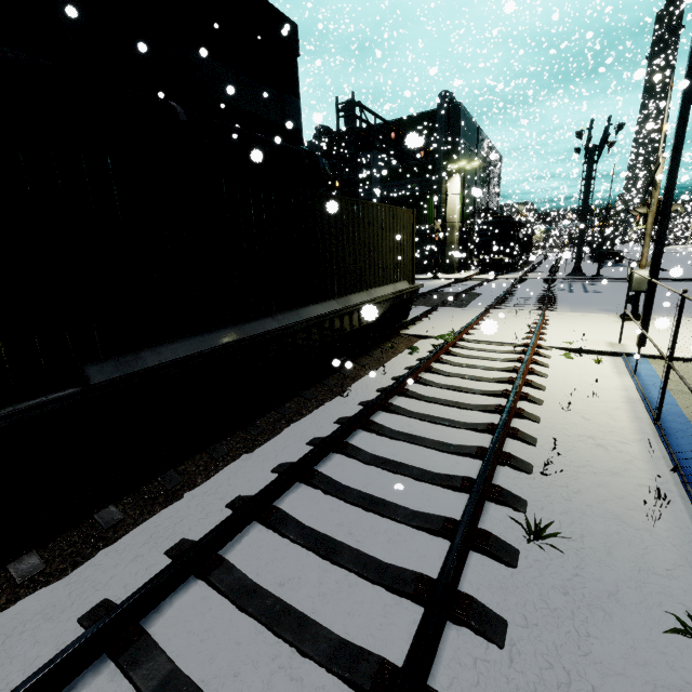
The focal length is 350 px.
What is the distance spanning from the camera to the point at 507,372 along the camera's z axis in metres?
7.92

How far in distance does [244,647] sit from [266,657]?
0.20 metres

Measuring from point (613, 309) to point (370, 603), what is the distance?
1738cm

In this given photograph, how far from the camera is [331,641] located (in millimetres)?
2598

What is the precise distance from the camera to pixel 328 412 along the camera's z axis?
6516 millimetres

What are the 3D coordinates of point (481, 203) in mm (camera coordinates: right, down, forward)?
(16864, -17670, 43000)

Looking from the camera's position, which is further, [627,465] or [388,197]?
[388,197]

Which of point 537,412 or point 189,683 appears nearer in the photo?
point 189,683

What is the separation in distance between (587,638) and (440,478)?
75.0 inches

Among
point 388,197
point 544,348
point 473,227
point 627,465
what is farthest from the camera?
point 473,227

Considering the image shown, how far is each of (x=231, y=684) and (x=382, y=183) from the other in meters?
39.3

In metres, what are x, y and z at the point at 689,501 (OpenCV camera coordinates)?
(3.96, 1.79, 3.99)

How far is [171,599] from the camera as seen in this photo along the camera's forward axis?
2998mm

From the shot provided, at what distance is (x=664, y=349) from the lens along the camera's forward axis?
8.84 metres

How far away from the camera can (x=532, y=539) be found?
3.49 meters

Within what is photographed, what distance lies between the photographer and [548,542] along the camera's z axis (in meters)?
3.46

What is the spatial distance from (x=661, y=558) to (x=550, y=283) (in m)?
23.6

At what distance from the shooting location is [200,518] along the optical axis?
3971 mm

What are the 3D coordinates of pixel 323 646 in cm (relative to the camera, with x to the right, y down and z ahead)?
(-16, 223, 257)

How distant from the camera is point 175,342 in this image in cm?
499

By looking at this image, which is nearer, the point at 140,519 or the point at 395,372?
the point at 140,519

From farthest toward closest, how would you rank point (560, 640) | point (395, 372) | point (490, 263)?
point (490, 263) > point (395, 372) > point (560, 640)

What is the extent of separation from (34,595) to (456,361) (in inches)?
325
